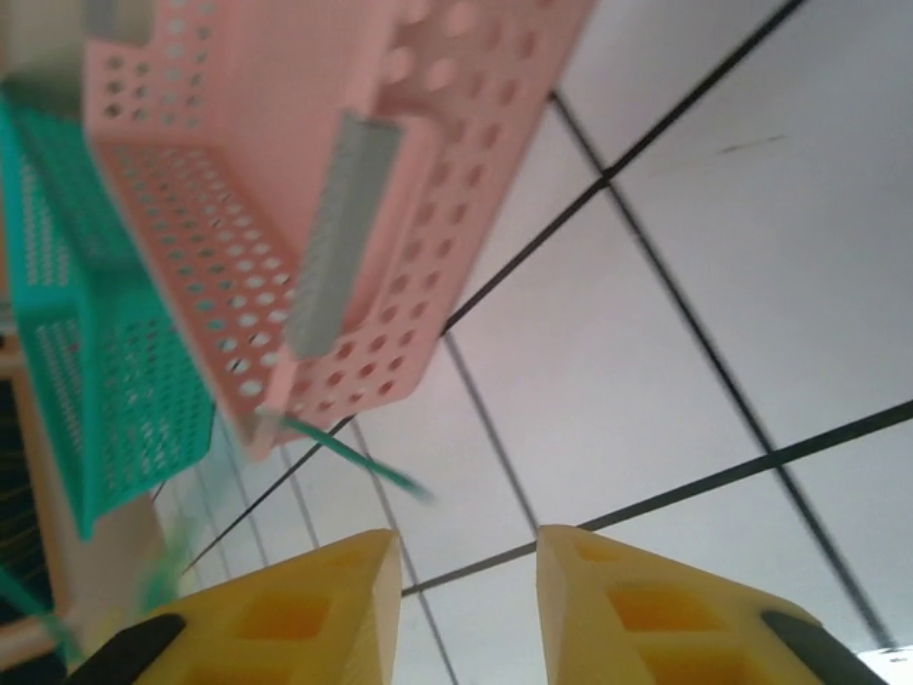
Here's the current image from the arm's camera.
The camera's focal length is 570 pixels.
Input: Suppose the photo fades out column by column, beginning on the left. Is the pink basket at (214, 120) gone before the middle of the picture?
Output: yes
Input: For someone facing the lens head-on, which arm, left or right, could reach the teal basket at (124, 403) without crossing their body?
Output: right
